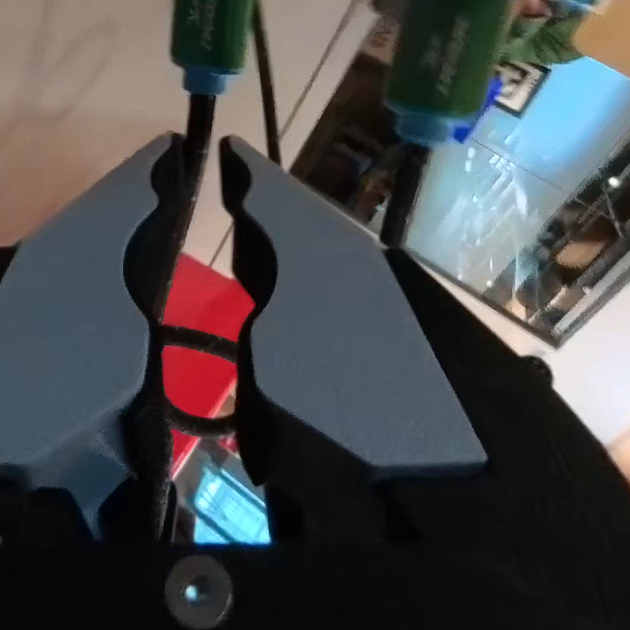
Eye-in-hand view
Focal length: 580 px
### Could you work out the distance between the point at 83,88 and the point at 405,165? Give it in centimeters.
12.9 cm

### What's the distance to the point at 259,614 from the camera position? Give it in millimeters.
55 mm

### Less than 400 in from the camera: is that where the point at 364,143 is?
yes

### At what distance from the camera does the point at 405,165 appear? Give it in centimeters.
13.6 cm

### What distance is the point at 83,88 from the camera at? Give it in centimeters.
19.1 cm

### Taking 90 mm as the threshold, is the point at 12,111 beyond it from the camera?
yes

